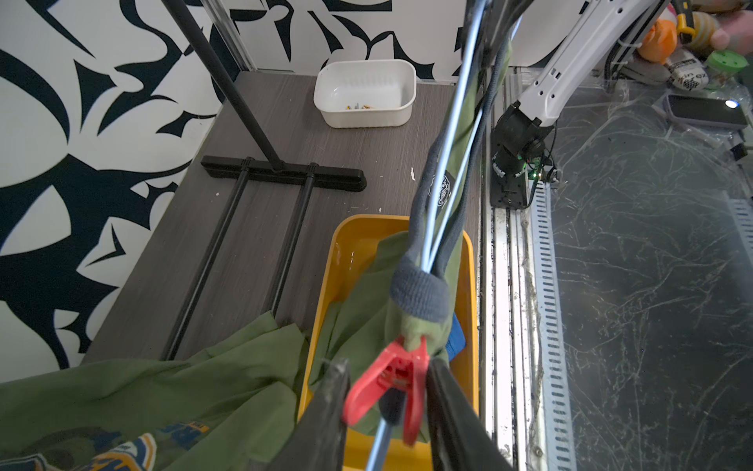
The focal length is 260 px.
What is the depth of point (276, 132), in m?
0.687
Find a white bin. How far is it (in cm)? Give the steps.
Position in the image: (377, 84)
Opposite edges: (364, 60), (366, 127)
Size in the image = √((366 - 364)² + (127 - 60)²) = 67 px
Real size ≈ 17.8 cm
Depth = focal length × real size / size in the image = 260 × 17.8 / 67 = 69.1 cm
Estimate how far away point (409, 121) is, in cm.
67.1
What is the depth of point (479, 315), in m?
0.480
